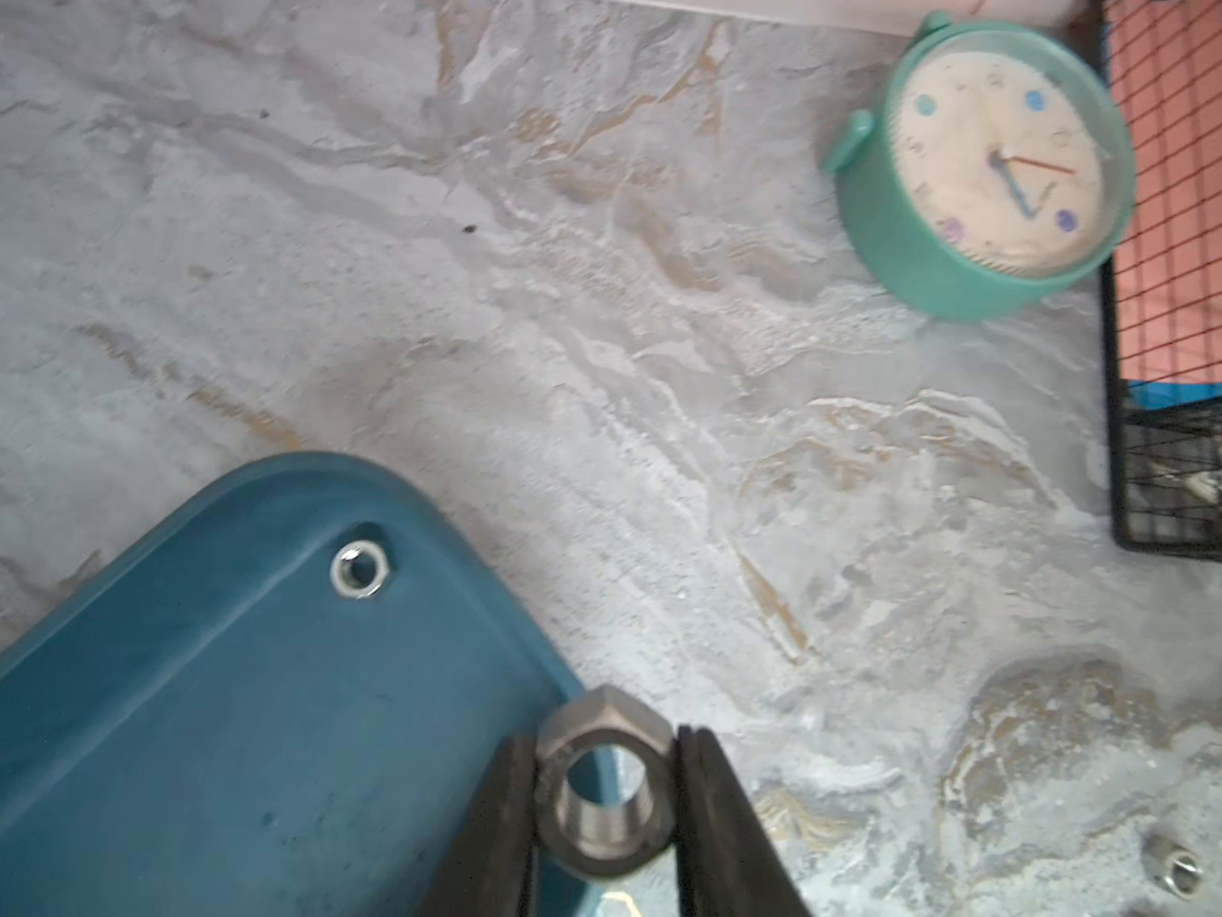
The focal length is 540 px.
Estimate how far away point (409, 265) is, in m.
0.24
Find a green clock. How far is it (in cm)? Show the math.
Pixel: (983, 170)
Edge pixels: (879, 94), (1100, 263)
Size in the image = √((1100 - 879)² + (263 - 94)²) = 278 px
Actual size ≈ 11.9 cm
Depth = focal length · actual size / size in the image = 540 · 11.9 / 278 = 23.1 cm
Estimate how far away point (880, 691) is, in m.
0.24
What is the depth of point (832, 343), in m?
0.26
